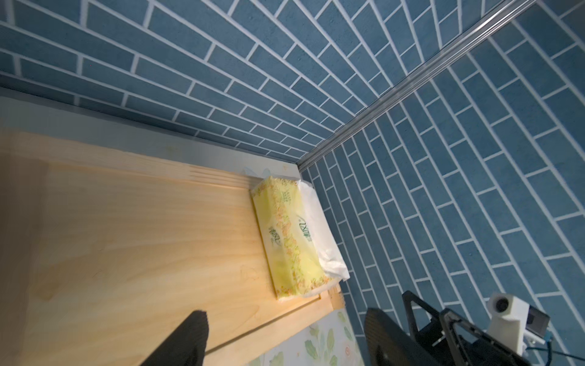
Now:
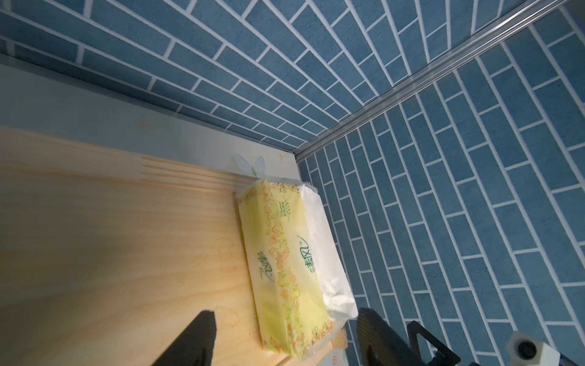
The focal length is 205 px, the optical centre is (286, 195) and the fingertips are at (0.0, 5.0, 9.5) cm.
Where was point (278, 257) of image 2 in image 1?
[283, 228]
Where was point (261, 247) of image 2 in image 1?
[271, 223]
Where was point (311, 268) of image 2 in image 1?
[308, 238]
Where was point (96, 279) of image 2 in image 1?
[158, 239]
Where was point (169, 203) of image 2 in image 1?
[206, 195]
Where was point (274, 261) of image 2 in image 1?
[280, 231]
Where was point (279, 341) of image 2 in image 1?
[287, 286]
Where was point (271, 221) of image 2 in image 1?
[277, 203]
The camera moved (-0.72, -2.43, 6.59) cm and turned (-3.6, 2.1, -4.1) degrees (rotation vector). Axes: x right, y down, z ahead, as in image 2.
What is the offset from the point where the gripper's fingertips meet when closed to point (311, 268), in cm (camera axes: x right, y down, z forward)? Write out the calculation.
Match in image 1: (308, 238)
Lens distortion: small
Corrected for the turn = (308, 238) rotated by (3.6, -2.1, 4.1) degrees = (298, 226)
Shift in y = 226 - 268 = -42 px
Pixels from centre = 226 - 195 = 31 px
Depth = (focal length * move down - pixels from centre * move ahead) / shift = (205 * (-2.43) - 31 * 6.59) / (-42) = (-498.15 - 204.29) / (-42) = -702.44 / (-42) = 16.7 cm
Right of the camera ~ 2.0 cm
Down from the camera ~ 5.5 cm
Offset = (right, down, depth) - fingertips = (2.0, 5.5, 16.7) - (0.0, 5.0, 9.5) = (2.0, 0.5, 7.2) cm
Would the fingertips close on that exact spot? no
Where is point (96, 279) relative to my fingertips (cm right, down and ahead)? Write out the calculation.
Match in image 1: (158, 239)
Lens distortion: small
Corrected for the turn = (158, 239) rotated by (3.6, -2.1, 4.1) degrees = (146, 217)
Shift in y = 217 - 279 = -62 px
Pixels from centre = 217 - 195 = 22 px
Depth = (focal length * move down - pixels from centre * move ahead) / shift = (205 * (-2.43) - 22 * 6.59) / (-62) = (-498.15 - 144.98) / (-62) = -643.13 / (-62) = 10.4 cm
Right of the camera ~ -9.6 cm
Down from the camera ~ 4.0 cm
Offset = (right, down, depth) - fingertips = (-9.6, 4.0, 10.4) - (0.0, 5.0, 9.5) = (-9.6, -1.0, 0.9) cm
Would the fingertips close on that exact spot? no
